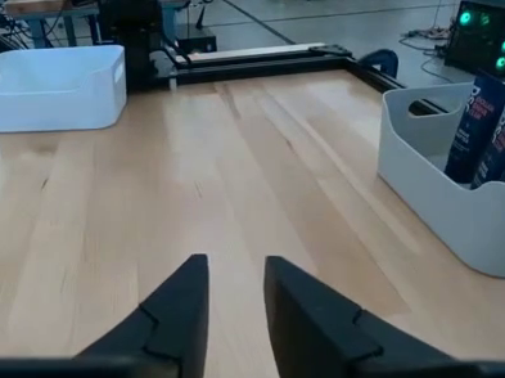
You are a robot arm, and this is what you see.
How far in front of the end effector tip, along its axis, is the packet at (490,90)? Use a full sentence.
The forward distance from the fingertips along the tool axis to the packet at (490,90) is 283 mm.
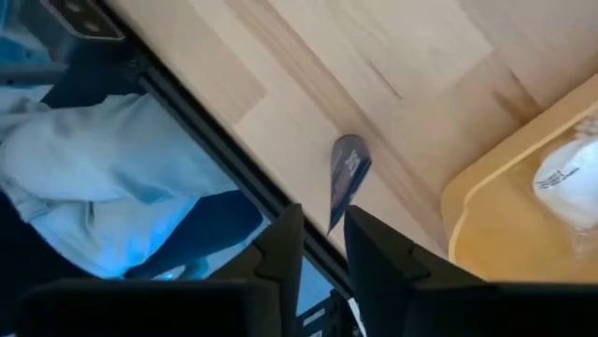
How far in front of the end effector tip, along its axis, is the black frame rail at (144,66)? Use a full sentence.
The forward distance from the fingertips along the tool axis to the black frame rail at (144,66) is 169 mm.
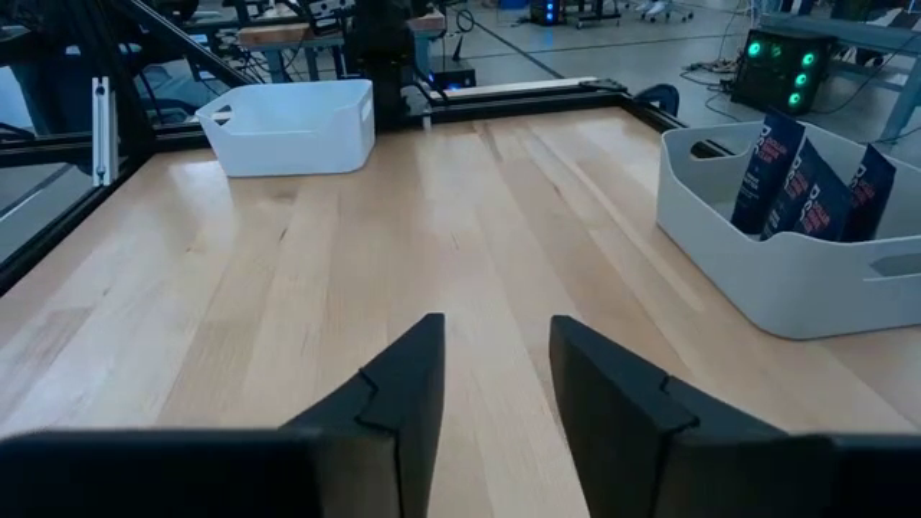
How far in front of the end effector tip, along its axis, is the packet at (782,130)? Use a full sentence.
The forward distance from the fingertips along the tool axis to the packet at (782,130) is 282 mm.
